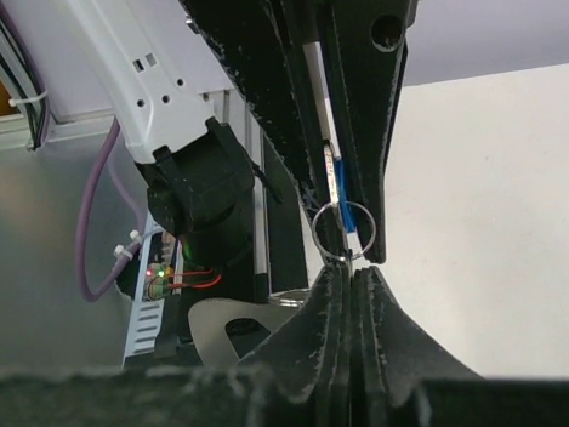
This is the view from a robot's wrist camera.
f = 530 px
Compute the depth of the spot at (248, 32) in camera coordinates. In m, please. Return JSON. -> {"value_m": 0.117}
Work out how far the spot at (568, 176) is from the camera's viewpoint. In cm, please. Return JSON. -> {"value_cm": 53.1}
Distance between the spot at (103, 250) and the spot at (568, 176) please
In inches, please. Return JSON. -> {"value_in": 19.9}
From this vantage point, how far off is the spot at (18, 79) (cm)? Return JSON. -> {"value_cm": 73.2}
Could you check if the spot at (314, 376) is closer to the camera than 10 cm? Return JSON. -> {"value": true}
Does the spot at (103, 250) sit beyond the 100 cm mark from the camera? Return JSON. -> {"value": false}
